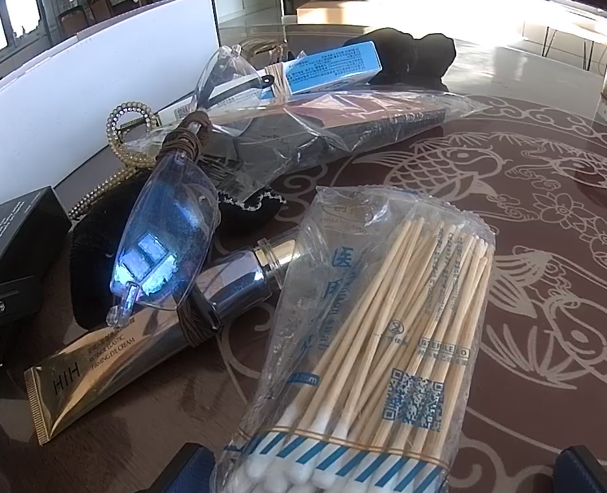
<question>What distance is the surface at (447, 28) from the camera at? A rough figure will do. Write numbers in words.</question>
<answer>ninety-eight inches</answer>
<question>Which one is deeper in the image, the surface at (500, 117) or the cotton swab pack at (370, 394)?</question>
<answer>the surface at (500, 117)</answer>
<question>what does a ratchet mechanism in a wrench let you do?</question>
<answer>keep turning a fastener without repositioning the wrench</answer>
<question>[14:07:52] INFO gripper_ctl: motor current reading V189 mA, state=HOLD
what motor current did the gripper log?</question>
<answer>V189 mA</answer>
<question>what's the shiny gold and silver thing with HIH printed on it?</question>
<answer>a tube of eye cream</answer>
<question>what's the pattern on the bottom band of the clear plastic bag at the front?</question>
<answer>blue and white diagonal stripes</answer>
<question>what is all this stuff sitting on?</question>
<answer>a dark brown tabletop with pale line designs</answer>
